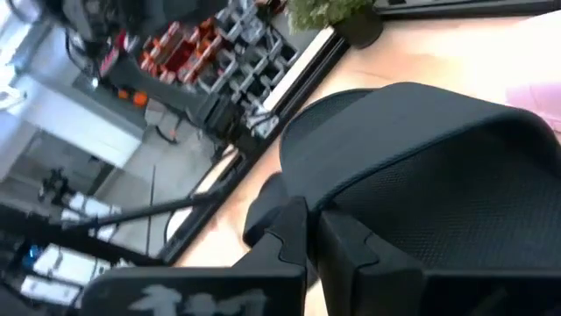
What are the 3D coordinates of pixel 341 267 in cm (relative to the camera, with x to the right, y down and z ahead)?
(1.5, 2.6, 6.8)

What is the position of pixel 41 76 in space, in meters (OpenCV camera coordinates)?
(-3.797, -1.310, 4.437)

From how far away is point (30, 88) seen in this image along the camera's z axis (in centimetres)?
443.2

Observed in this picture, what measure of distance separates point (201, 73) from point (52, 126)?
4.24 metres

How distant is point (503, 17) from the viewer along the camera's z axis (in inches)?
14.08

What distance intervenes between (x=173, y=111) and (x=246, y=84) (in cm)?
156.0

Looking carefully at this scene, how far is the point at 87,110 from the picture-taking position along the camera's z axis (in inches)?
190.08

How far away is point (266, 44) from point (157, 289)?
2210mm

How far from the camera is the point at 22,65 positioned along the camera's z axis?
4.29 m

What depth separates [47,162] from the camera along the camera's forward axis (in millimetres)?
4475

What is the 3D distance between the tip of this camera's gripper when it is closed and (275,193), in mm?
323

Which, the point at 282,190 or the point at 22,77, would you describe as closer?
the point at 282,190

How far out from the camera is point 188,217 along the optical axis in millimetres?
660

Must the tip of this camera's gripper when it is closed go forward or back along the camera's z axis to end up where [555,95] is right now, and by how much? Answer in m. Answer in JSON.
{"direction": "forward", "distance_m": 0.075}

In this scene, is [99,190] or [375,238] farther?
[99,190]

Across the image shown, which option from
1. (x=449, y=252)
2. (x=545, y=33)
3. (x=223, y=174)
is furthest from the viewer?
(x=223, y=174)

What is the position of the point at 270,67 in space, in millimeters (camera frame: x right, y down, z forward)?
(-79, -698, 2139)

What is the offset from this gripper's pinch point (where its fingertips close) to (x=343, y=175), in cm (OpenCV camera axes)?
(1.1, -1.3, -1.0)

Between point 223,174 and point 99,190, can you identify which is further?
point 99,190

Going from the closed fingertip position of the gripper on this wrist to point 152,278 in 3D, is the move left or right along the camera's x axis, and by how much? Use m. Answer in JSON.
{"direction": "left", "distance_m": 0.026}

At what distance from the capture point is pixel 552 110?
0.628ft

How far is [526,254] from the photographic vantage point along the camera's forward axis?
109mm

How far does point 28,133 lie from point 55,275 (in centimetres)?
251.3

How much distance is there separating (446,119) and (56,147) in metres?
5.88

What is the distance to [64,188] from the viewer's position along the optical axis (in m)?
4.19

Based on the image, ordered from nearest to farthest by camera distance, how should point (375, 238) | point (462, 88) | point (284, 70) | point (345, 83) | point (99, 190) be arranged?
1. point (375, 238)
2. point (462, 88)
3. point (345, 83)
4. point (284, 70)
5. point (99, 190)

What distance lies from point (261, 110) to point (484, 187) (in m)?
0.59
